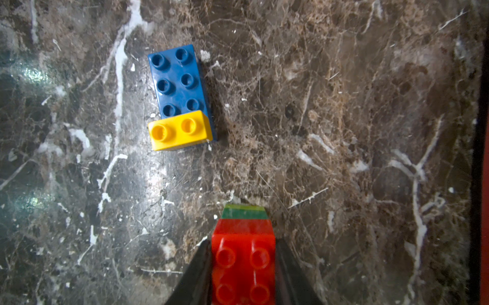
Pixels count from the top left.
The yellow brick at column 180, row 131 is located 7.2 cm from the end effector's fingertips.
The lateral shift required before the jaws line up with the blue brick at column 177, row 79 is 4.7 cm left.
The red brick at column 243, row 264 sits 1.3 cm from the gripper's fingertips.
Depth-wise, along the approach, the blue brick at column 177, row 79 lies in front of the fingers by 6.2 cm.
